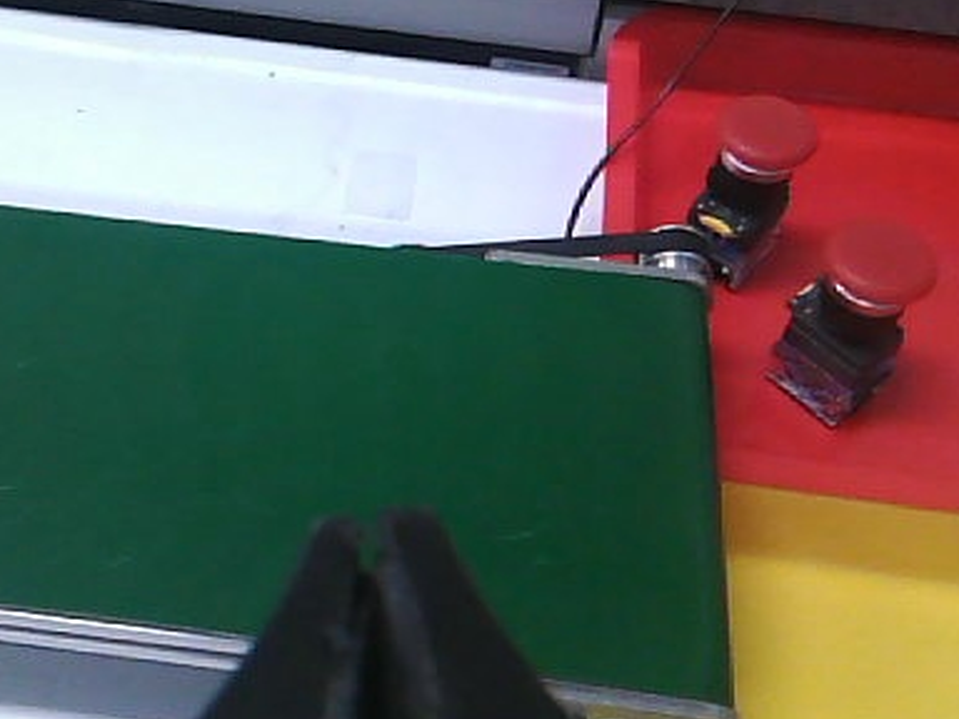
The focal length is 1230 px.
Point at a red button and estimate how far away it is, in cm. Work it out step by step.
Pixel: (880, 260)
Endpoints: (825, 267), (935, 267)
Size in the image = 935 - 825 = 110 px
True size: about 3.6 cm
Depth = focal length * true size / size in the image = 1230 * 3.6 / 110 = 40.3 cm
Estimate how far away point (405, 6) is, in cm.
58.8
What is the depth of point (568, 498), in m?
0.371
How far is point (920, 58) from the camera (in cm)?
55.7
